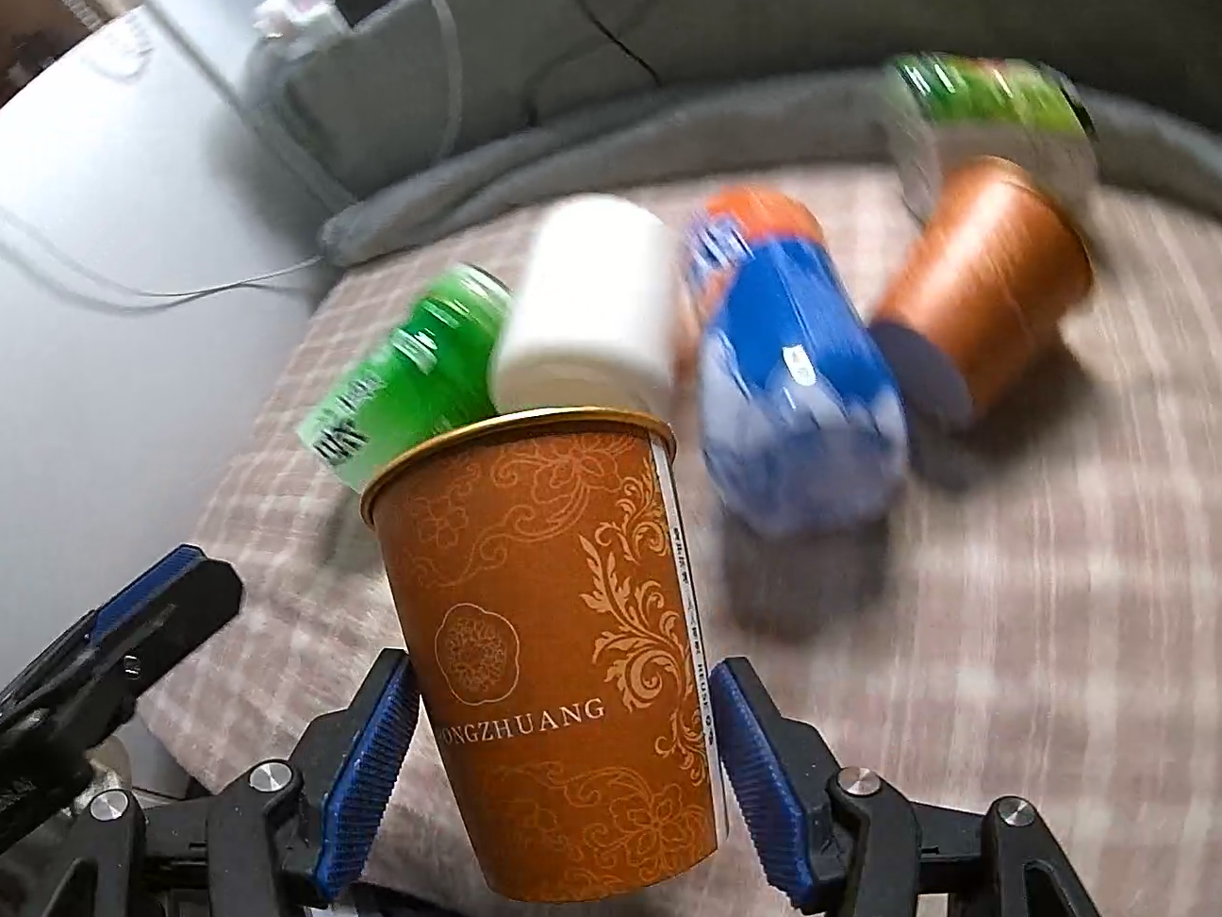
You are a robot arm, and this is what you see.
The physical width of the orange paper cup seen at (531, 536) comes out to 5.4 cm.
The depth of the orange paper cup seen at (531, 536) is 9.8 cm.
